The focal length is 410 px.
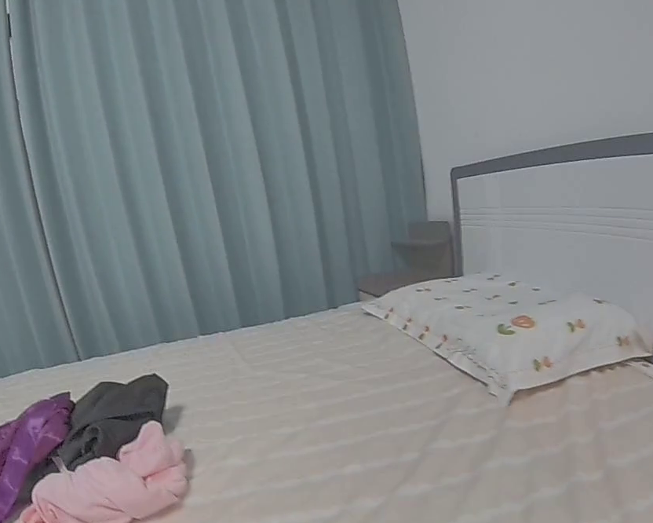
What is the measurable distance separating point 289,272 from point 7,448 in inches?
53.30

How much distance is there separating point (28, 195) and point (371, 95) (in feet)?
4.92

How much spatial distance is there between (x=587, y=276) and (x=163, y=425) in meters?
1.03

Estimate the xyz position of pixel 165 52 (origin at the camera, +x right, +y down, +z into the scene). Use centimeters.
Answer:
(-62.4, -88.6, 157.8)

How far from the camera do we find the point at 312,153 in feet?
5.80

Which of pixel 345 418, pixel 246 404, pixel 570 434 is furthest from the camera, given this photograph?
pixel 246 404

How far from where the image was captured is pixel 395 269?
1.94 metres

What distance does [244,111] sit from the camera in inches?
65.61

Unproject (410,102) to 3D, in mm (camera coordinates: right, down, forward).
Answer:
(365, -702, 1805)

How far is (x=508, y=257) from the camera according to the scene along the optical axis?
1245 millimetres

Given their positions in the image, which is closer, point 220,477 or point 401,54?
point 220,477

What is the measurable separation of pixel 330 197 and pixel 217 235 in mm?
504

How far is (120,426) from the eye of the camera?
1.869 ft

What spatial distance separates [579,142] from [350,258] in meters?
1.10

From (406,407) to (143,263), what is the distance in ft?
4.39

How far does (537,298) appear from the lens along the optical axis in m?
0.91

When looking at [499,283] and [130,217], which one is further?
[130,217]

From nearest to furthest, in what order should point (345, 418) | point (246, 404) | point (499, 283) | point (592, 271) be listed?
point (345, 418), point (246, 404), point (592, 271), point (499, 283)

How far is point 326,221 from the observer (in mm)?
1809

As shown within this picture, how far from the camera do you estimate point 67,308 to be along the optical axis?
1.54 meters

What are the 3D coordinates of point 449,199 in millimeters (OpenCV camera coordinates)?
(486, -256, 1648)

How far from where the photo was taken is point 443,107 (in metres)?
1.59

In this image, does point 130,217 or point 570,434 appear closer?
point 570,434
